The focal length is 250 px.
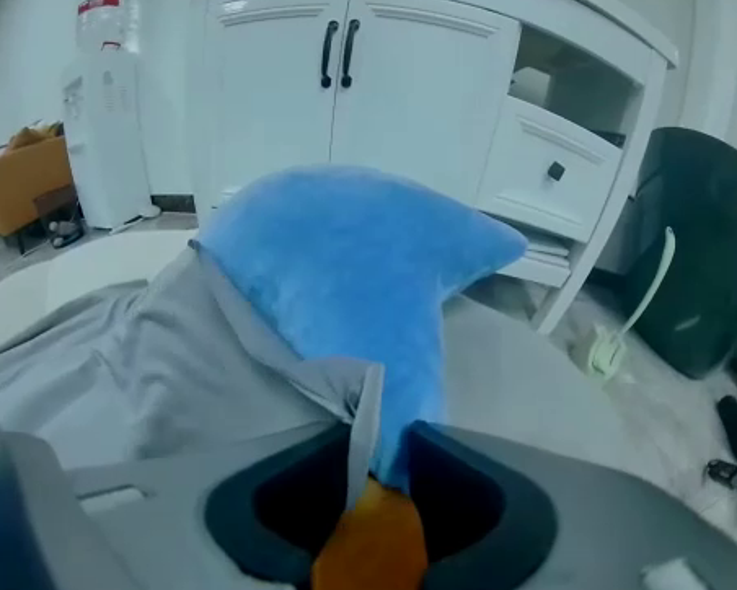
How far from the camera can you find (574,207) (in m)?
0.40

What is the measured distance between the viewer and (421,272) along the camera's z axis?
144 millimetres

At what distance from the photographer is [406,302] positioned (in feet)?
0.42

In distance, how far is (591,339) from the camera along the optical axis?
1.442 ft

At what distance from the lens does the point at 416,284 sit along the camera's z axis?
137 mm

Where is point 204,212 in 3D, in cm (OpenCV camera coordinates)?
(-40.8, -20.6, 54.1)

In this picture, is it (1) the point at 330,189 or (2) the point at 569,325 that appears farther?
(2) the point at 569,325

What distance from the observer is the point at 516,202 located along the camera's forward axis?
0.42 meters

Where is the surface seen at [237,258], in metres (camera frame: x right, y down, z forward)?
(-0.073, -0.021, 0.129)

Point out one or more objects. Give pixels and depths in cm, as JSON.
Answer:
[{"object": "blue pillow", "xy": [333, 277], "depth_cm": 13.3}]

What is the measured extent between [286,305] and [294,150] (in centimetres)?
43.8

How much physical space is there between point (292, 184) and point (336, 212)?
0.142ft

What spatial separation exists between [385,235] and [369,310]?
0.05 m

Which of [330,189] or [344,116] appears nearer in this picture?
[330,189]

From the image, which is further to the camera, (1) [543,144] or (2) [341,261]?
(1) [543,144]

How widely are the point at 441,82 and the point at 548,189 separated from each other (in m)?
0.28

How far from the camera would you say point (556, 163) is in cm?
35.8

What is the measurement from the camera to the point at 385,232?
14.3cm
